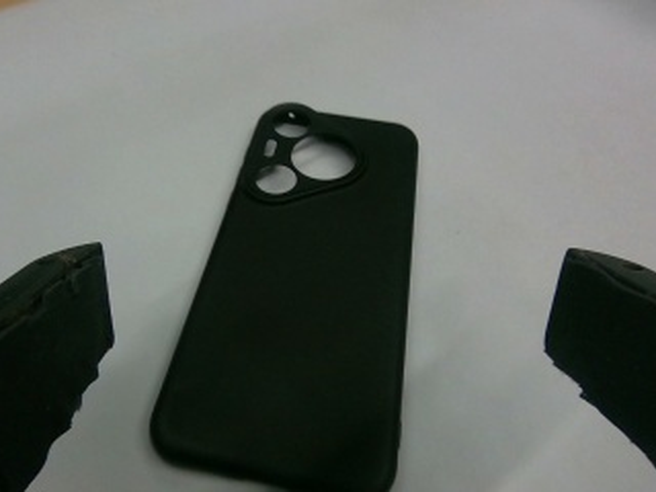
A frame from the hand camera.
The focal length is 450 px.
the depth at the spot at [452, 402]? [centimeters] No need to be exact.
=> 16
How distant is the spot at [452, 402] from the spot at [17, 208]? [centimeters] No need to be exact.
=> 19
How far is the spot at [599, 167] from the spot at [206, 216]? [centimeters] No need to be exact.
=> 19
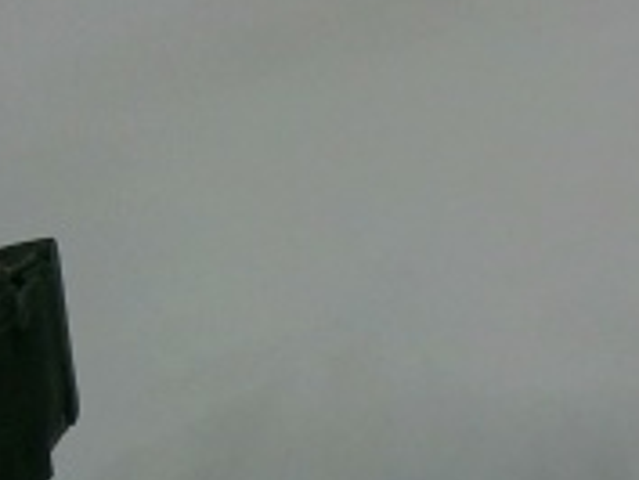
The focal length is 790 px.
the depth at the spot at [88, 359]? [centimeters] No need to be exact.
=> 20
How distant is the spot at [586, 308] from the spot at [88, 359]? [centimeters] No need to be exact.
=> 12
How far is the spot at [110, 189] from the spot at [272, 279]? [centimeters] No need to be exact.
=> 6
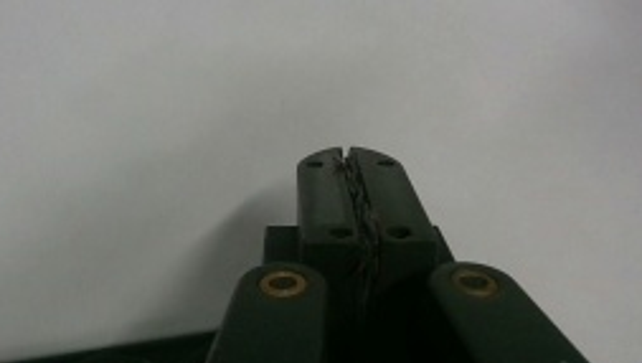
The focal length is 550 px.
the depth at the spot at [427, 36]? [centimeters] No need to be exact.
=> 15
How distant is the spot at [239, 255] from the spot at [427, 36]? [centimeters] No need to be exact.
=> 8
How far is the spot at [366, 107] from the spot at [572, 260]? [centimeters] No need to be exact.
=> 6
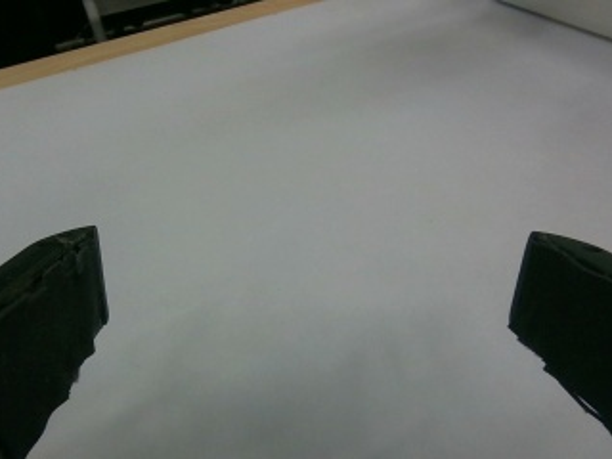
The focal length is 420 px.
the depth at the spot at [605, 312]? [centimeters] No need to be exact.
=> 8
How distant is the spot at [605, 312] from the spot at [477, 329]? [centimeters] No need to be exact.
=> 10
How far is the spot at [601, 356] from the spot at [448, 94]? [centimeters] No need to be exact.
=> 26
